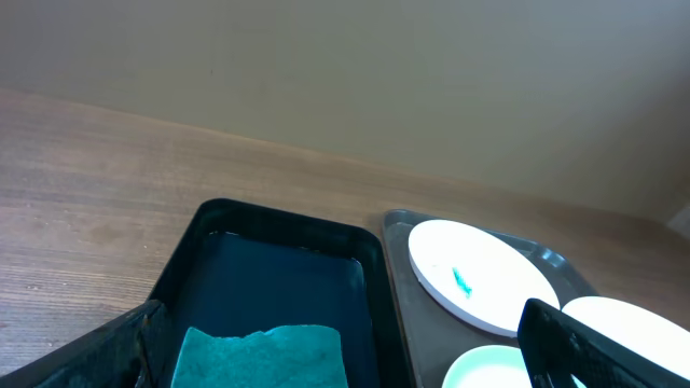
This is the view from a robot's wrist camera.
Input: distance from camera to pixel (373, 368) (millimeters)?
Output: 284 mm
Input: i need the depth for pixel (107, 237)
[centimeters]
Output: 32.1 cm
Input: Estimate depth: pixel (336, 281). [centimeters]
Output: 35.6 cm
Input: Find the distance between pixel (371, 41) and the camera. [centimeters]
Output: 54.3 cm
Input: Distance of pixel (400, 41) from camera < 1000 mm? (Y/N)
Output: Y
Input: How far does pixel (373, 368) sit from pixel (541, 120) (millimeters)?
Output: 590 mm
